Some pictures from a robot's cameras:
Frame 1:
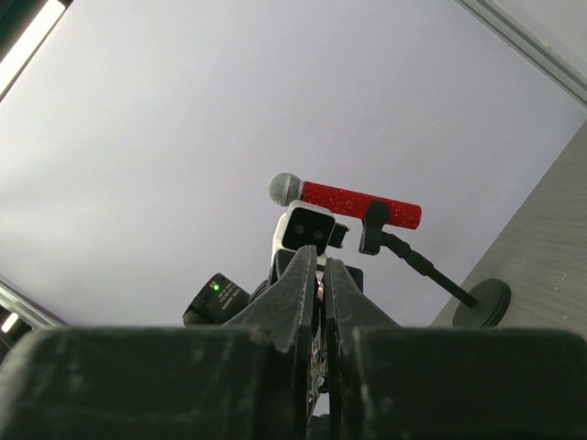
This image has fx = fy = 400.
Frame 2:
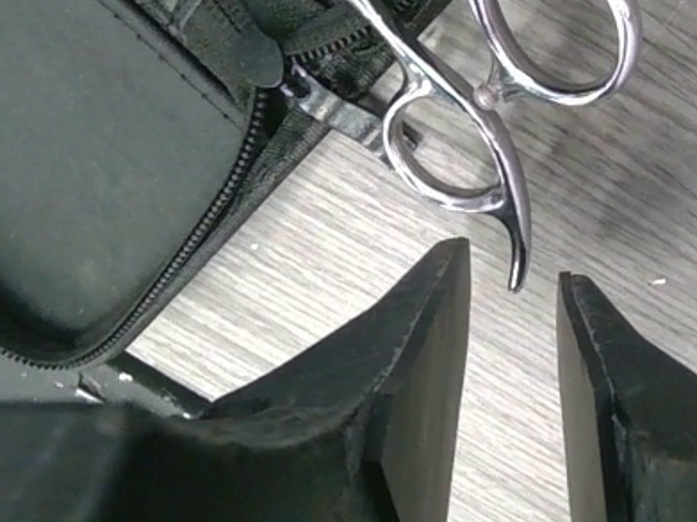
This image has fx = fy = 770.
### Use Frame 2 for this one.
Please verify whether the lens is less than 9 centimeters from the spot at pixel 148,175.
no

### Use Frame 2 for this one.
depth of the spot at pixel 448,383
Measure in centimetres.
14.8 centimeters

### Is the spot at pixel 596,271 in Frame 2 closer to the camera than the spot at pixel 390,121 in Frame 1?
yes

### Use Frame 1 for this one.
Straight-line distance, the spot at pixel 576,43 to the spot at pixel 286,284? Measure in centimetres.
84.0 centimeters

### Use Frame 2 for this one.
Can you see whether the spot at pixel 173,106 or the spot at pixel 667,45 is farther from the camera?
the spot at pixel 173,106

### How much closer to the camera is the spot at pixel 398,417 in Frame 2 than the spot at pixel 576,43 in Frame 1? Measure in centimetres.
58.6 centimeters

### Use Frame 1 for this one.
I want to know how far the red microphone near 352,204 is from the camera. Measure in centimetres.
57.9 centimeters

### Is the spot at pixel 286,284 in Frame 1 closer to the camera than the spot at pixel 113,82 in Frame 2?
yes

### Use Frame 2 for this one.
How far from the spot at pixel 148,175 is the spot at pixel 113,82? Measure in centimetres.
2.0 centimeters

